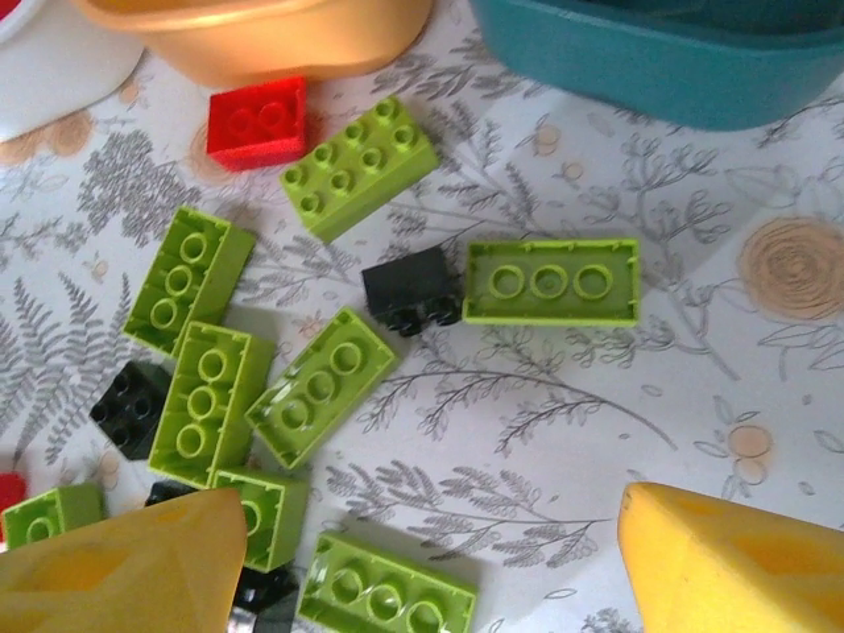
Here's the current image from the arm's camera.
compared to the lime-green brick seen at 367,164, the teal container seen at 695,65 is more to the right in this shot.
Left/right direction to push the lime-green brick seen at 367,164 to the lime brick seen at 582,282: right.
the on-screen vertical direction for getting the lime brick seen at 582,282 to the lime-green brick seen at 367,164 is up
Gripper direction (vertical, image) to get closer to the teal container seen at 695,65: up.
